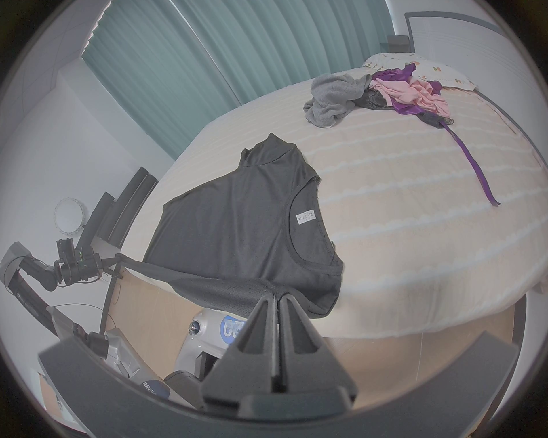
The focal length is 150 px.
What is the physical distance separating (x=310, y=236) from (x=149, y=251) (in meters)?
0.548

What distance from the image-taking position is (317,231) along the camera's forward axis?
234mm

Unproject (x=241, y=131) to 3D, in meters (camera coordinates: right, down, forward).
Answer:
(-0.157, -0.423, 0.652)

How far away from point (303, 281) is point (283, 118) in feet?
2.020

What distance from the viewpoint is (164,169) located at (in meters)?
2.172

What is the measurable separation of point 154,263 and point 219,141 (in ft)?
2.153

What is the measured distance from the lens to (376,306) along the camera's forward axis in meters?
0.148

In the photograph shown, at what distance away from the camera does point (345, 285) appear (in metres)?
0.177

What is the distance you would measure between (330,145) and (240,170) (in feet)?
0.848

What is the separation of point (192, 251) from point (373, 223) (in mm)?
375

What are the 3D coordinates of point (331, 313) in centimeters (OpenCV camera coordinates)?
(7.5, 12.3, 16.9)

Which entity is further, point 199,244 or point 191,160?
point 191,160

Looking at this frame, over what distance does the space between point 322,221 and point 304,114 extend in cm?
47.7

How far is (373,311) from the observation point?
5.80 inches

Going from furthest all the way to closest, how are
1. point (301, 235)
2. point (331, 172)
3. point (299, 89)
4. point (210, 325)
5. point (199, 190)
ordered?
point (299, 89) → point (199, 190) → point (210, 325) → point (331, 172) → point (301, 235)

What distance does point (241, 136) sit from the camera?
23.84 inches

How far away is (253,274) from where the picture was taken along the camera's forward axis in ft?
0.750

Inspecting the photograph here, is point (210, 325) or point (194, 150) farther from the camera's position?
point (194, 150)

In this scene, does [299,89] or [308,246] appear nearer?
[308,246]

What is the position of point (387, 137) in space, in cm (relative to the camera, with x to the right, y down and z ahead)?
(26.7, -19.1, 27.3)

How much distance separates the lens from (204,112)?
1534 millimetres

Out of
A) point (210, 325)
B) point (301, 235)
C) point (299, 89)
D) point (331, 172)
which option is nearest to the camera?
point (301, 235)

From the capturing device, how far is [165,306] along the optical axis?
0.834 meters
